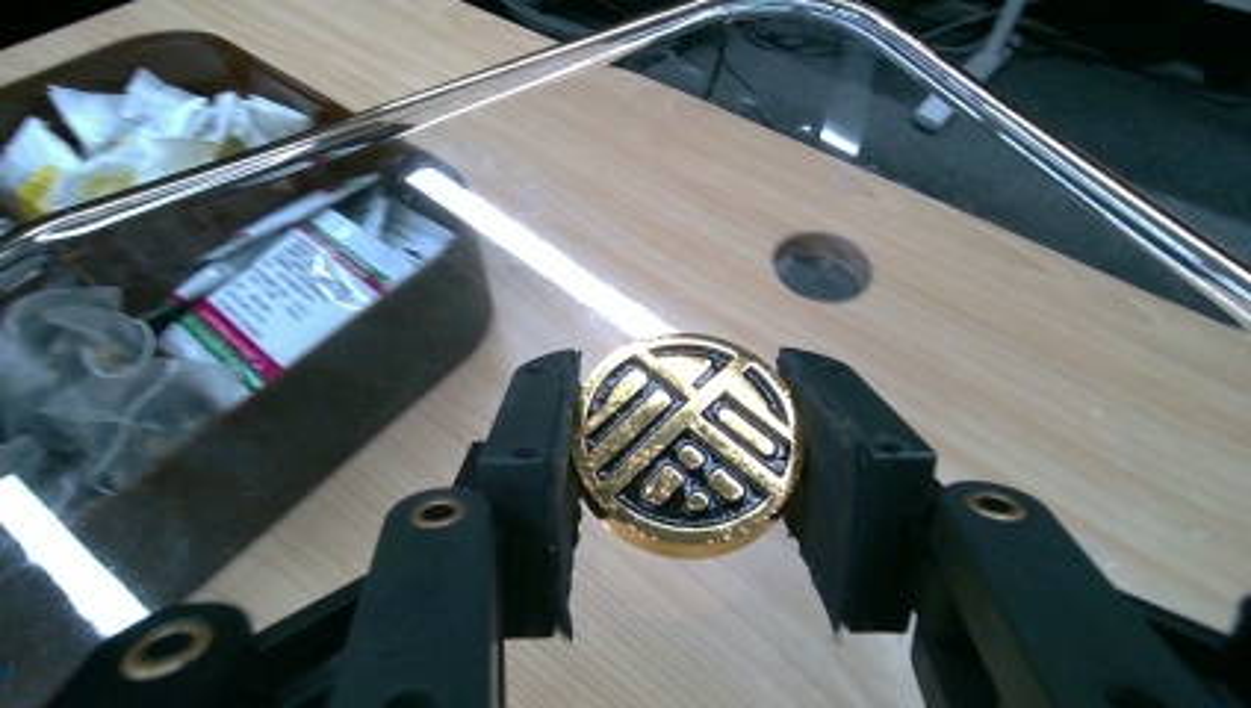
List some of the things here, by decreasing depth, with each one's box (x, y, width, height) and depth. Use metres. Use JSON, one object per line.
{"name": "white yellow packet", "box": [121, 68, 88, 71], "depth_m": 0.333}
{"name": "white yellow packet", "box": [239, 94, 74, 54], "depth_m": 0.320}
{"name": "white yellow packet", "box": [47, 86, 86, 70], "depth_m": 0.320}
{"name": "white yellow packet", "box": [50, 136, 165, 73], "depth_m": 0.291}
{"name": "brown plastic tray", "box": [0, 32, 493, 664], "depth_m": 0.212}
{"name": "clear plastic bag", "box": [0, 286, 245, 224], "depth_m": 0.209}

